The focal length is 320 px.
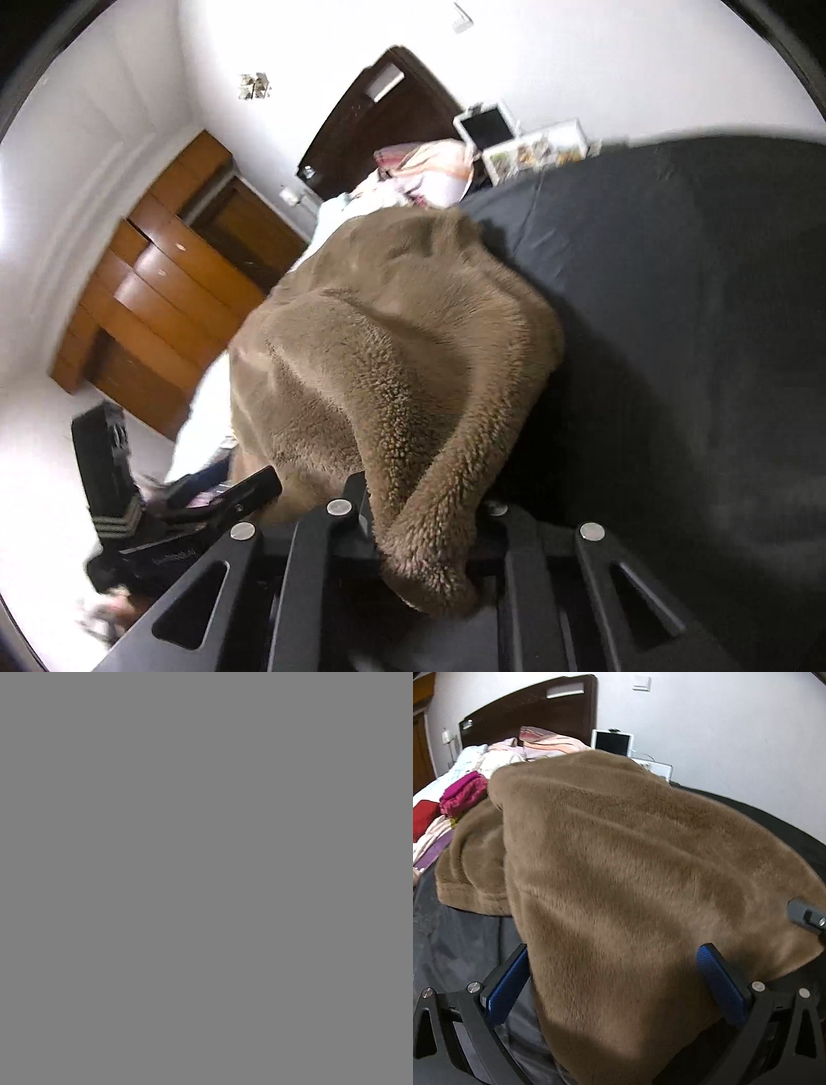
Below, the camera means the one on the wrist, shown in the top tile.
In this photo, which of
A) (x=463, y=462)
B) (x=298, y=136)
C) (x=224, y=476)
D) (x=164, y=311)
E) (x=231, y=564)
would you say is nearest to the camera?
(x=231, y=564)

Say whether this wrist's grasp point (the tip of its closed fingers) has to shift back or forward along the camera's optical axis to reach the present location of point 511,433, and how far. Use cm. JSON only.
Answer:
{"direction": "back", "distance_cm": 3.7}

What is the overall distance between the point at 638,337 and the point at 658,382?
0.093ft

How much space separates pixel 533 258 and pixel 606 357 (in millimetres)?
110

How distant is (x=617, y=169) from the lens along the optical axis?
0.713 ft

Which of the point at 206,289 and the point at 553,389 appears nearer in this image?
the point at 553,389

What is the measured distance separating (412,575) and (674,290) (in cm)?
17.6

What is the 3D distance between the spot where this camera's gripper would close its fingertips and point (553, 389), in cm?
7.7

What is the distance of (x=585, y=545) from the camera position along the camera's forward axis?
0.200ft

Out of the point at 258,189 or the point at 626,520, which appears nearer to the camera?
the point at 626,520

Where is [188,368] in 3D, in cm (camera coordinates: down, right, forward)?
(5.5, -258.3, 292.8)

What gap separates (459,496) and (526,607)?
0.034 m

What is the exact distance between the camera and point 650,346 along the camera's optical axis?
0.412 ft

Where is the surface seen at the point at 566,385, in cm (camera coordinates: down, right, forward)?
(1.1, 7.5, 15.0)

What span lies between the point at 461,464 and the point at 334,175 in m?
2.233

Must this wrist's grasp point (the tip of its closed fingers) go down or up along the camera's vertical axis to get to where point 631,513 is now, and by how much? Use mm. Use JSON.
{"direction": "down", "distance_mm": 22}

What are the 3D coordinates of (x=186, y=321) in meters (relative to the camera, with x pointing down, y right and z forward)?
(-0.454, -2.529, 2.814)

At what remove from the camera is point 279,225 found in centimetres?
373.3

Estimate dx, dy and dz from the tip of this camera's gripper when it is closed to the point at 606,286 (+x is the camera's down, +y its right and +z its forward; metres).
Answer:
(-0.081, 0.110, 0.032)

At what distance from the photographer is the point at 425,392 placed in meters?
0.105

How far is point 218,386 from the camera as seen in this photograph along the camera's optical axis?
1575 mm

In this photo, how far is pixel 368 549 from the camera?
68 mm

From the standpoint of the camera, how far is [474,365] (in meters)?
0.116

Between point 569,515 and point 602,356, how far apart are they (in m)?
0.080

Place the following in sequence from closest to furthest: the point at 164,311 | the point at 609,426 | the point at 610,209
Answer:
the point at 609,426 → the point at 610,209 → the point at 164,311

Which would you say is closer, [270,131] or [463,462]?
[463,462]

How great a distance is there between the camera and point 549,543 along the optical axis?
6.9 centimetres
